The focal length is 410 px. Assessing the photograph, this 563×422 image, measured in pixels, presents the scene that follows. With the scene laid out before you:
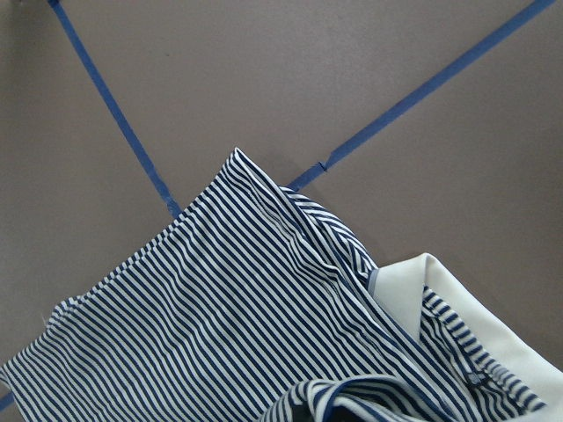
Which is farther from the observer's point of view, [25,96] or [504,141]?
[25,96]

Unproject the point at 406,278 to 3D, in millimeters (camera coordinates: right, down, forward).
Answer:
(87, 48, 285)

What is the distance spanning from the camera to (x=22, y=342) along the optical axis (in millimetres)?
374

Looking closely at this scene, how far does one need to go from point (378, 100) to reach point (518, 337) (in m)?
0.20

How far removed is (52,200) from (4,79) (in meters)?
0.17

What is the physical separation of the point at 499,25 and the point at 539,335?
0.23 m

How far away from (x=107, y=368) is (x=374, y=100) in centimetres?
31.3

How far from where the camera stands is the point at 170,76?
389mm

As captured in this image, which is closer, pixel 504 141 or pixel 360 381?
pixel 360 381

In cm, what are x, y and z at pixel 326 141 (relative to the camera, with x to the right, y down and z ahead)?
(3.6, -5.6, 33.5)

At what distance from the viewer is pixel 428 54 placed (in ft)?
1.07

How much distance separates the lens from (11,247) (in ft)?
1.31

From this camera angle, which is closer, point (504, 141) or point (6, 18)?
point (504, 141)

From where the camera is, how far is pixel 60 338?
0.35m

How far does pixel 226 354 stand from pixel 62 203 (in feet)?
0.73

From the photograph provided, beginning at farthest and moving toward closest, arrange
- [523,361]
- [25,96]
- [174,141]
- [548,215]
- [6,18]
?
[6,18], [25,96], [174,141], [548,215], [523,361]

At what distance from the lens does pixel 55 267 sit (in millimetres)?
380

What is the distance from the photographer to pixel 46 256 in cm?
38.6

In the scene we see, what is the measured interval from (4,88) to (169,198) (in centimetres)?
25.1

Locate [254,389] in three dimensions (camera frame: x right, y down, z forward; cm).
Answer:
(-2.1, 13.3, 30.1)

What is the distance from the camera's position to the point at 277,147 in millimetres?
345

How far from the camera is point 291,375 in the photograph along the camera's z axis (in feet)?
0.97

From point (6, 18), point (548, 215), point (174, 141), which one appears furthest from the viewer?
point (6, 18)
